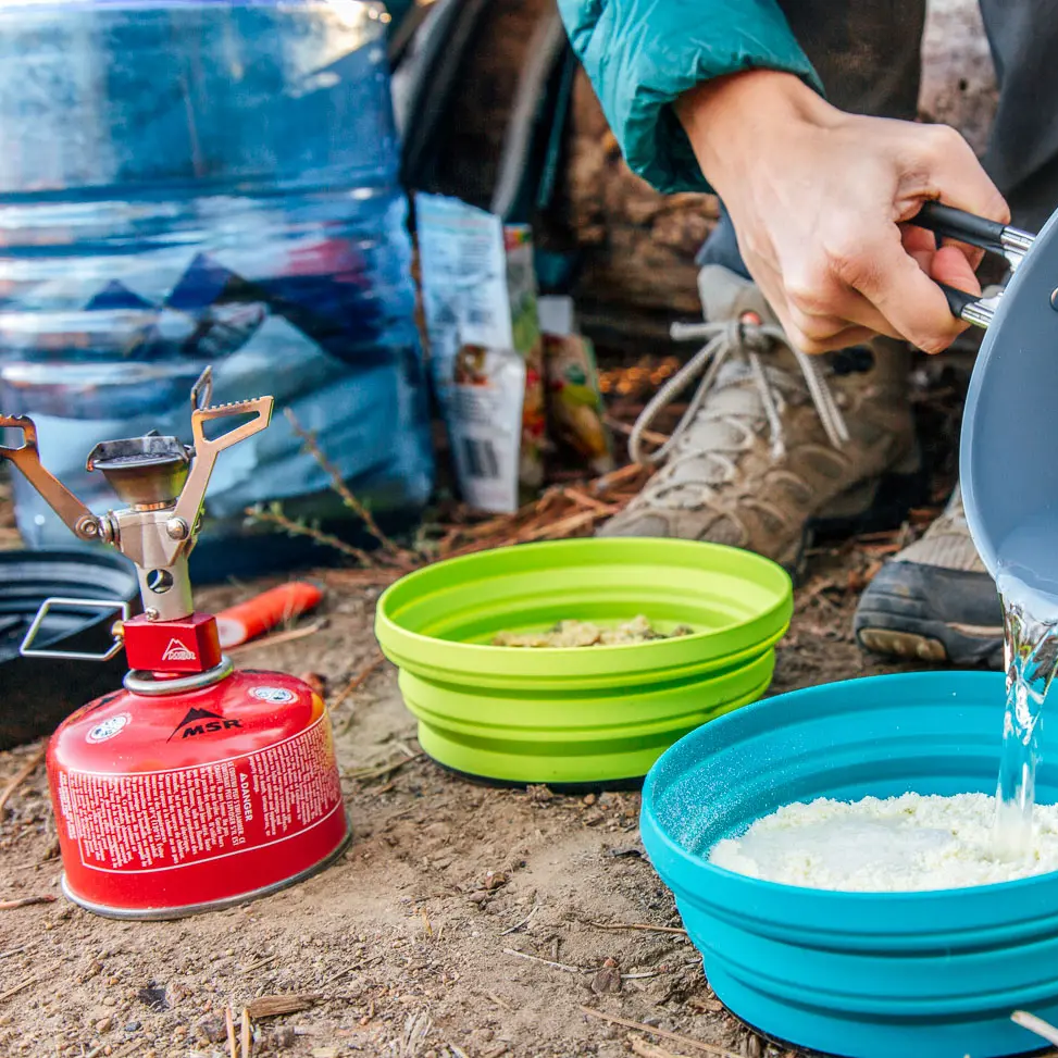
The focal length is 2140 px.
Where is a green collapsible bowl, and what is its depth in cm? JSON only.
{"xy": [579, 681], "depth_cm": 74.1}
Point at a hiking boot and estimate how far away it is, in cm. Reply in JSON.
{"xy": [772, 437], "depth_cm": 97.7}
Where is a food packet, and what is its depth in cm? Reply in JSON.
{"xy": [485, 350], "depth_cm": 108.2}
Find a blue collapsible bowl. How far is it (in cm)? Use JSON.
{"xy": [931, 934], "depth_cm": 58.0}
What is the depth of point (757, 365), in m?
0.98
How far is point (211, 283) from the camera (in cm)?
99.1
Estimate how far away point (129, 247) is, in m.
0.99
